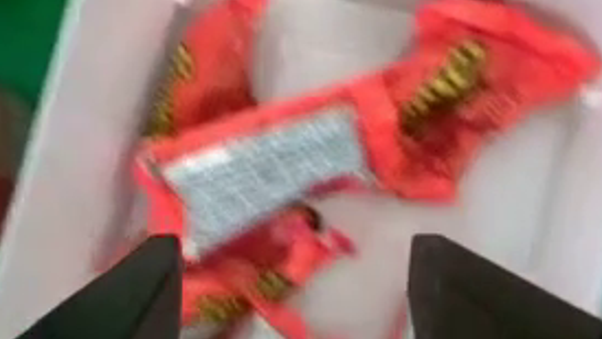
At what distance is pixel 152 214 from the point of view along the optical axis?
0.200 m

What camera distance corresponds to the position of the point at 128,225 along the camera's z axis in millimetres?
211

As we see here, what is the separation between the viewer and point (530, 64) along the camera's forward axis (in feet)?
0.674

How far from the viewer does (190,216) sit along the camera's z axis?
19.2cm

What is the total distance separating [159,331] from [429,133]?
141 mm

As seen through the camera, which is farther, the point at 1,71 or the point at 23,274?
the point at 1,71

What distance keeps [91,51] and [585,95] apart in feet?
0.447

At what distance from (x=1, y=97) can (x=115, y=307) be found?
0.487 feet

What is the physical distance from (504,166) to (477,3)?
0.179ft

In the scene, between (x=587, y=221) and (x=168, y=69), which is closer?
(x=587, y=221)

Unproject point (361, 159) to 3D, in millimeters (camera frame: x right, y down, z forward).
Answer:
(16, -3, 197)

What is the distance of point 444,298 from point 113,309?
0.041 m

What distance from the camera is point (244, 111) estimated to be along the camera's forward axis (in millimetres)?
210

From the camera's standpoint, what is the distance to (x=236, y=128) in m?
0.192

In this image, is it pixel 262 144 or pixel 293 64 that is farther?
pixel 293 64

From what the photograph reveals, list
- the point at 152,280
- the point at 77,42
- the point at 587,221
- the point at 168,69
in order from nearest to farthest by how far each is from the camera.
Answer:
1. the point at 152,280
2. the point at 77,42
3. the point at 587,221
4. the point at 168,69

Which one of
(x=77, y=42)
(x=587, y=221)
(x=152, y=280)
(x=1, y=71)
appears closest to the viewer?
(x=152, y=280)

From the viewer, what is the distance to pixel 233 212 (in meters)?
0.192

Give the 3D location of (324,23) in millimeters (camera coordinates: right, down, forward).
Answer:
(7, -47, 232)

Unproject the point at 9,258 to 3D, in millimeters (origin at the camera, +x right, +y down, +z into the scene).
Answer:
(-66, 20, 156)

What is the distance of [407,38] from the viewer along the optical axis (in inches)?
9.09

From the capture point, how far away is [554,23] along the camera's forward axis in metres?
0.201

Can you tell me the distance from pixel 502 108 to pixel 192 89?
3.47 inches
